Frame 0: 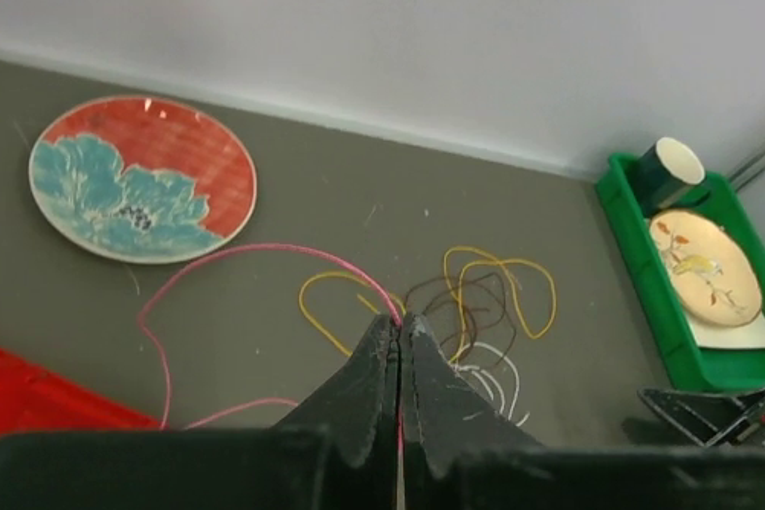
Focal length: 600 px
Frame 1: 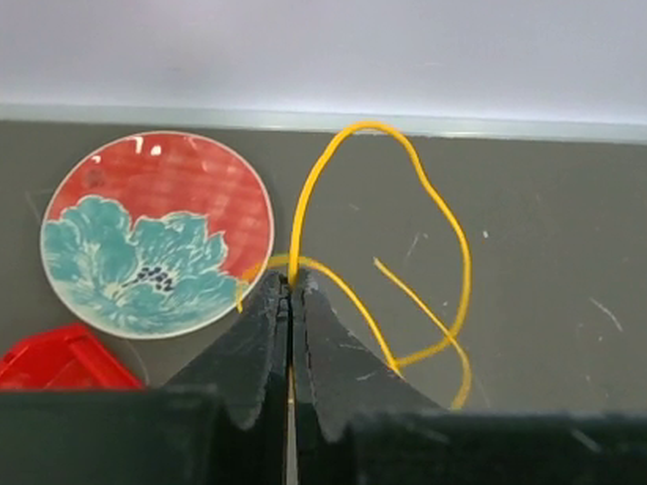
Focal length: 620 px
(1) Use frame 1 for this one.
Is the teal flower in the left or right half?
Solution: Left
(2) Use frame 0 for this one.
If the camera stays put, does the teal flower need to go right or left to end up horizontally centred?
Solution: Right
